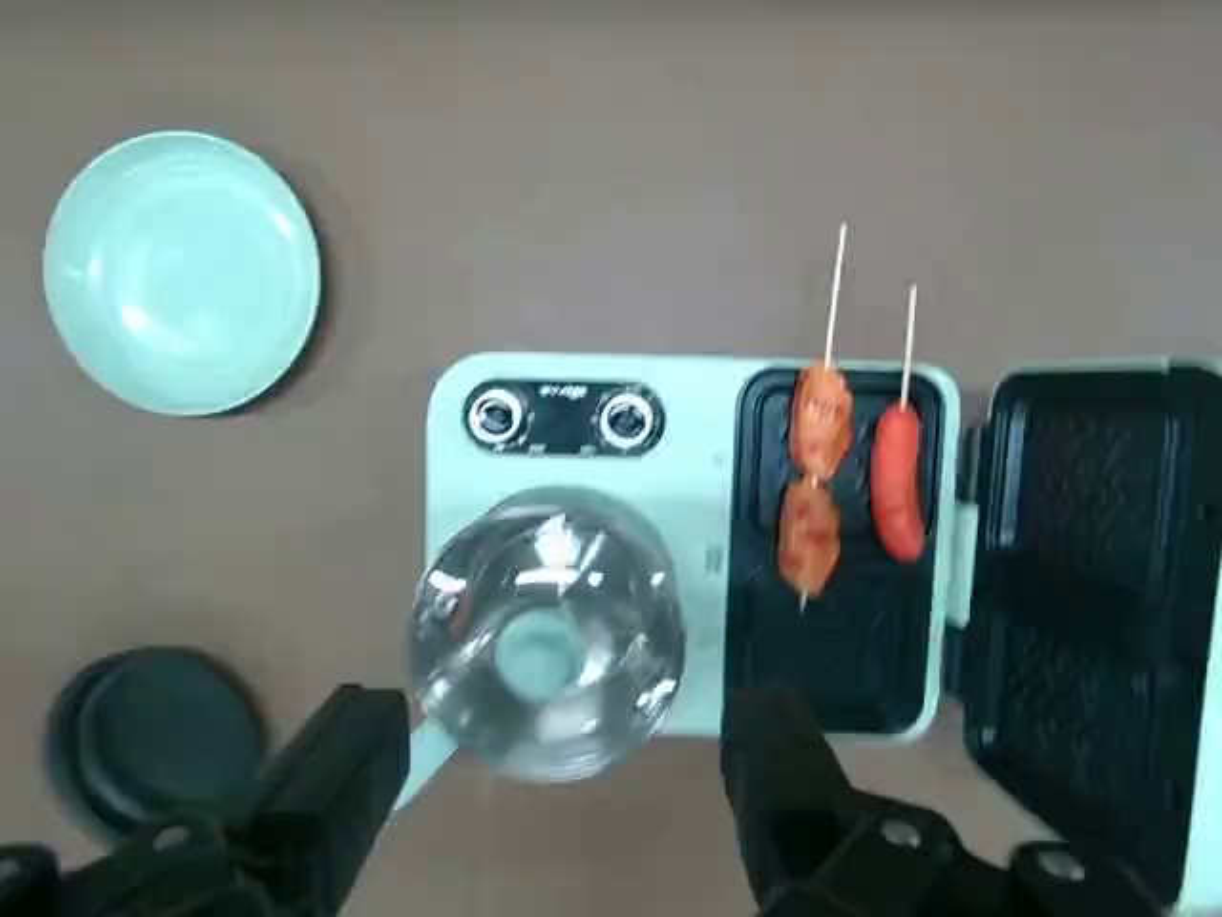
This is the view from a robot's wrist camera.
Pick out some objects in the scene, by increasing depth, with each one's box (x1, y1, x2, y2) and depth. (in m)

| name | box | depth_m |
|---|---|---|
| clear glass pot lid | [409, 487, 685, 781] | 0.389 |
| mint green breakfast machine | [426, 353, 1222, 907] | 0.410 |
| meat skewer | [779, 224, 852, 611] | 0.474 |
| red sausage on stick | [871, 285, 924, 564] | 0.479 |
| mint green plate | [44, 132, 321, 415] | 0.544 |
| black round bowl | [46, 648, 267, 842] | 0.571 |

